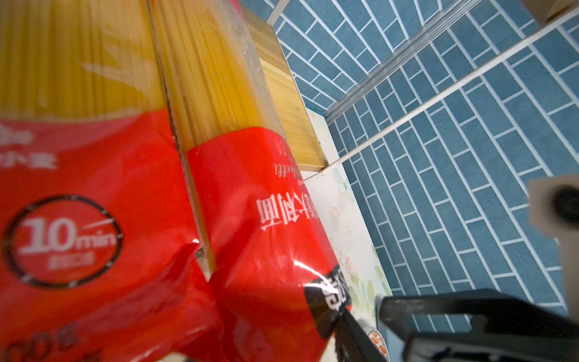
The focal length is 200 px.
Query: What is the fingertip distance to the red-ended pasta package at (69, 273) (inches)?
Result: 3 in
